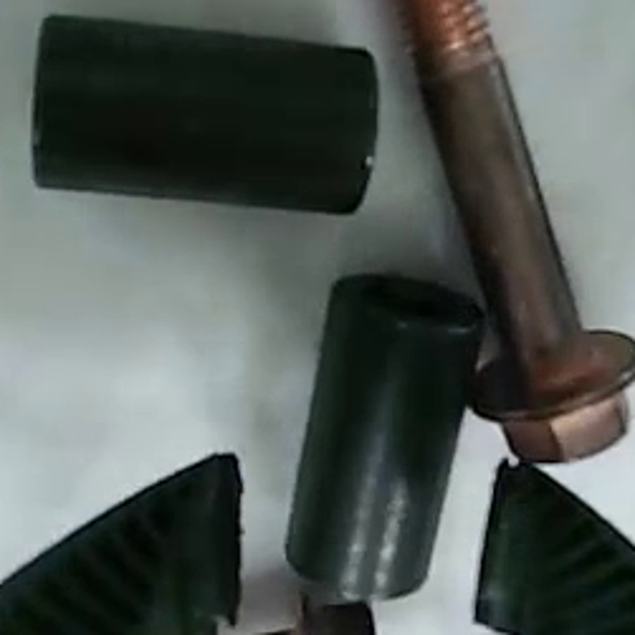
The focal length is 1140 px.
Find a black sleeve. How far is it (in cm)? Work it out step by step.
Pixel: (385, 433)
Edges: (341, 604), (414, 278)
Size in the image = √((414 - 341)² + (604 - 278)²) = 334 px
True size ≈ 3.9 cm
Distance = focal length × true size / size in the image = 1140 × 3.9 / 334 = 13.3 cm
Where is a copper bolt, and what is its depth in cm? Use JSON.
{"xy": [481, 115], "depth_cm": 12.4}
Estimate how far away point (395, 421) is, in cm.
12.7
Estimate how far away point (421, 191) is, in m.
0.136
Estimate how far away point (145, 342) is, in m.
0.138
